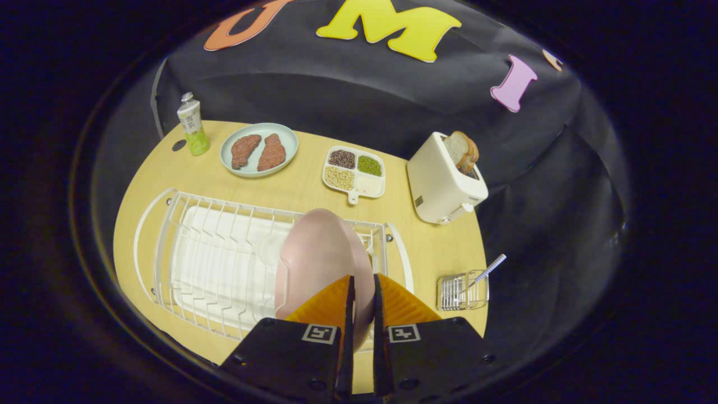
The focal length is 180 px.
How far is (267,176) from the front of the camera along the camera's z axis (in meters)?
0.379

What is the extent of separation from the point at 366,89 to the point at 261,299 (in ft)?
2.091

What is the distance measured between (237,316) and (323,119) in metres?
0.647

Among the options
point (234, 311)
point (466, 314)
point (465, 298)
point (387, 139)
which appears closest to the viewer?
point (234, 311)

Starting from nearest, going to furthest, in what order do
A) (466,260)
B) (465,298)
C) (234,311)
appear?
(234,311)
(465,298)
(466,260)

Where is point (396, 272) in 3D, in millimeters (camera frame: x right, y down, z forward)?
(71, 166, 369)

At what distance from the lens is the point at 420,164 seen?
0.458m

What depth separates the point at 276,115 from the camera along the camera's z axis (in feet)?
1.582

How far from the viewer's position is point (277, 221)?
328mm

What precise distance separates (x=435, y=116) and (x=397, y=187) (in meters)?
0.313

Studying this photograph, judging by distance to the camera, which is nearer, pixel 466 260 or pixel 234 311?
pixel 234 311

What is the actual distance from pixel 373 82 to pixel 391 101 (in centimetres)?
9.0

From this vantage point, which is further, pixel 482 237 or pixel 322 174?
pixel 482 237

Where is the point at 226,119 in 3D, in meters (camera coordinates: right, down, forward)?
(-0.519, -0.375, 0.444)

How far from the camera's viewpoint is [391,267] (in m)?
0.371

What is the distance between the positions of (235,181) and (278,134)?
0.692 feet

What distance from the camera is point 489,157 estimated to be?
0.618 m

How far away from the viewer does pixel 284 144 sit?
0.437 meters

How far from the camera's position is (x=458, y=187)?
1.111 feet

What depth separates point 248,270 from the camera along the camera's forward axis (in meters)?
0.253

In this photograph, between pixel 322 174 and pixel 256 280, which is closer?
pixel 256 280

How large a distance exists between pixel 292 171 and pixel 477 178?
0.457 m

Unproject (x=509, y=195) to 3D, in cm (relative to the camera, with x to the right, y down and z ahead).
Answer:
(76.4, -6.6, 71.9)
